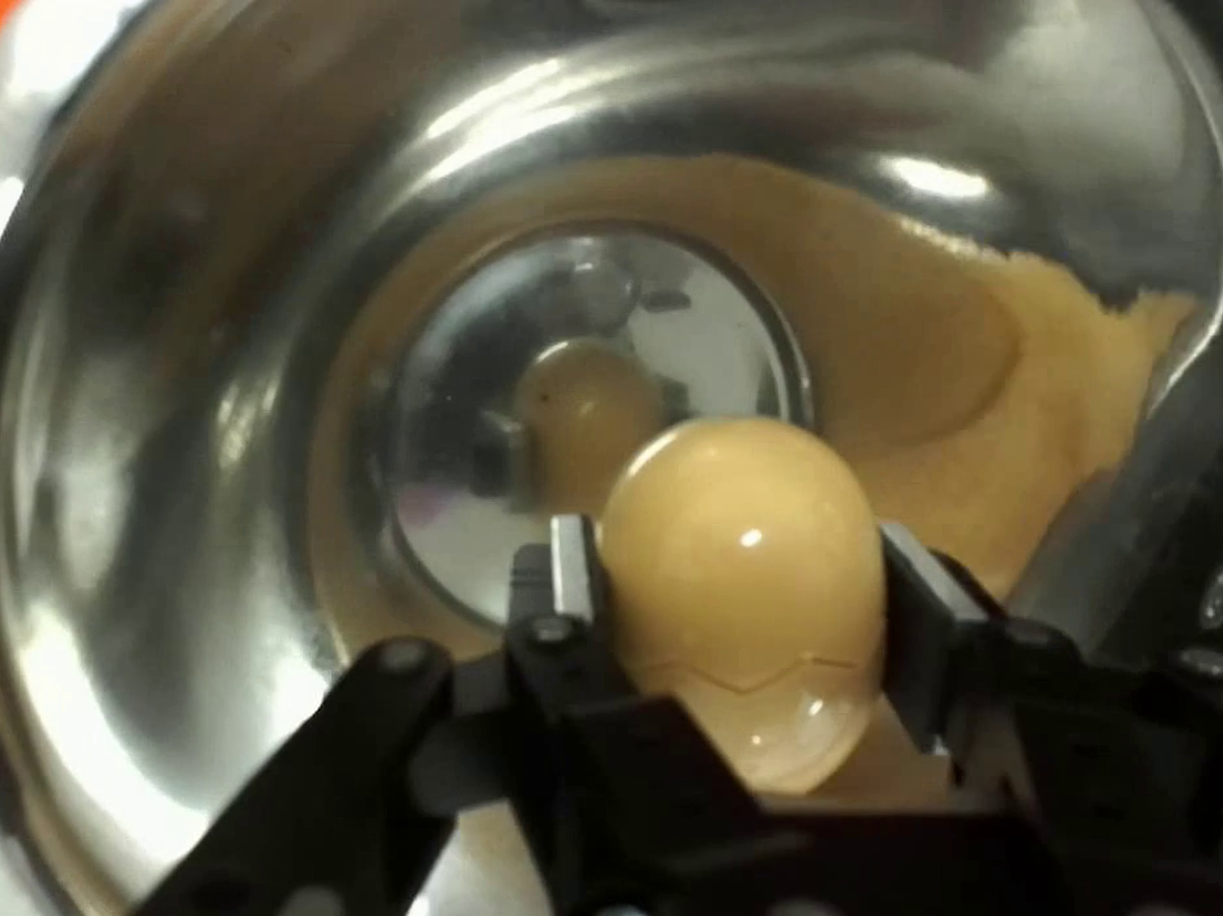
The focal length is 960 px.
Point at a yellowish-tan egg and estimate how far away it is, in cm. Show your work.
Pixel: (754, 575)
Edges: (623, 639), (884, 575)
Size in pixels = √((884 - 623)² + (639 - 575)²) = 269 px
Actual size ≈ 4.1 cm
Depth = focal length · actual size / size in pixels = 960 · 4.1 / 269 = 14.6 cm
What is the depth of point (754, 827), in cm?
8.5
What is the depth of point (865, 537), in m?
0.146
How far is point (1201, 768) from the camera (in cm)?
11.5
